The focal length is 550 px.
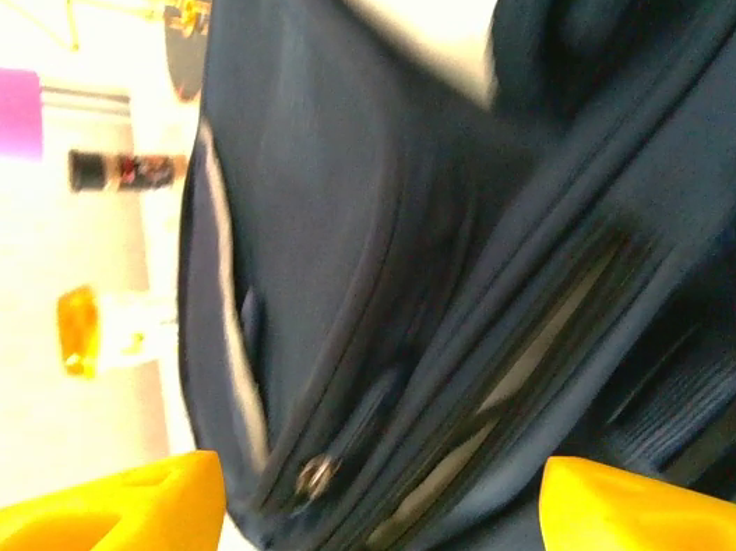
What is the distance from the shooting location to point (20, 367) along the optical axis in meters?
0.657

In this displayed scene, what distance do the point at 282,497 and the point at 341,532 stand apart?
21 millimetres

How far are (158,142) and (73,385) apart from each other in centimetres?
31.8

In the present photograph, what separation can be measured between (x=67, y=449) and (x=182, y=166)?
379 millimetres

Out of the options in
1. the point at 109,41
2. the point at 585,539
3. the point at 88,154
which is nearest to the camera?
the point at 585,539

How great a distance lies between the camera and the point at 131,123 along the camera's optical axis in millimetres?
797

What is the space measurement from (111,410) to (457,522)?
26.65 inches

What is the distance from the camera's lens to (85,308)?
0.523m

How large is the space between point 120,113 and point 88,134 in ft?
0.182

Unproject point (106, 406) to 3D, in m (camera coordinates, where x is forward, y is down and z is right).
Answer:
(0.700, 0.166, -0.330)

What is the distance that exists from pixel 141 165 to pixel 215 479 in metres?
0.505

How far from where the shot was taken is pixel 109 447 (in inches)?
27.24

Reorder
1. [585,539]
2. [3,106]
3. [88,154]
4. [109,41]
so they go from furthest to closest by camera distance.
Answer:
[109,41] > [88,154] > [3,106] > [585,539]

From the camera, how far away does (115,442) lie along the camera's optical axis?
696mm

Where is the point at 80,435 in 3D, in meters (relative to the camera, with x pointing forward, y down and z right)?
(0.676, 0.196, -0.352)

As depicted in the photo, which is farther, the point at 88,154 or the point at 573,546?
the point at 88,154

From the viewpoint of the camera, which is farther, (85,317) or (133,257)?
(133,257)

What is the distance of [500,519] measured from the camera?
5.08 inches

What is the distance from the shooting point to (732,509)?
2.74 inches

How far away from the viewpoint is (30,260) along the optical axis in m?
0.688

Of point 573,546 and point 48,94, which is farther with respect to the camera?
point 48,94

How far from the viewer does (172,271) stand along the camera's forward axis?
619 millimetres

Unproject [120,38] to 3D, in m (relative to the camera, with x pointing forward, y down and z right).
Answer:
(0.677, -0.293, -0.305)
